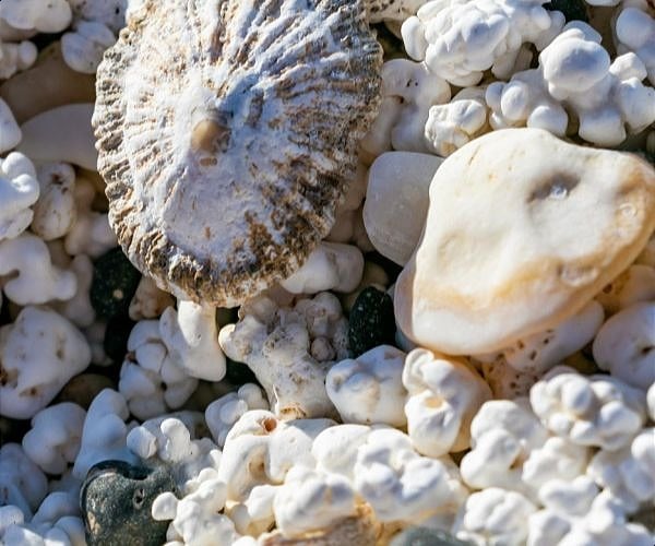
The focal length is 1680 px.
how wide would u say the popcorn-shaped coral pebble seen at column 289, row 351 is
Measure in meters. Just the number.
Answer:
0.012
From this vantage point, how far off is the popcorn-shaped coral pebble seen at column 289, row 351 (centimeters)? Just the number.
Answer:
19.3
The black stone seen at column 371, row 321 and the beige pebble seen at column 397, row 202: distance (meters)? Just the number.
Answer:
0.014
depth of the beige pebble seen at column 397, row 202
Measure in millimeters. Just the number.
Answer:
190
